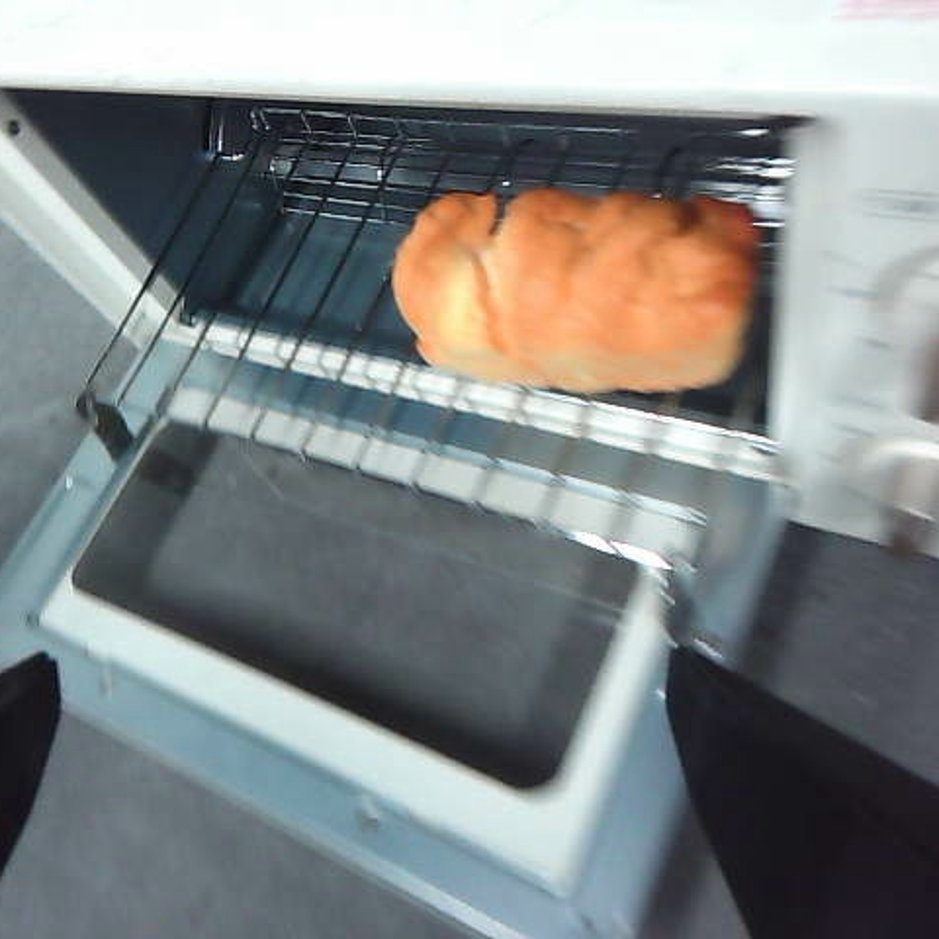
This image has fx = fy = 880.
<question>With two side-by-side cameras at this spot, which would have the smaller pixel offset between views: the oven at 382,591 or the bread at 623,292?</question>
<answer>the oven</answer>
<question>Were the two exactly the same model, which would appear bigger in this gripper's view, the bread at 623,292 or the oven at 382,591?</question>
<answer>the bread</answer>
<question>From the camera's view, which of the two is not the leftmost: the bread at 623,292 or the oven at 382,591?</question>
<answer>the bread</answer>
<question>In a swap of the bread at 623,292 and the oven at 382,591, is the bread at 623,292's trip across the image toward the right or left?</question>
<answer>left</answer>
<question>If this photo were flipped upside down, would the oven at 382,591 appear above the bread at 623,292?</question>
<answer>yes</answer>
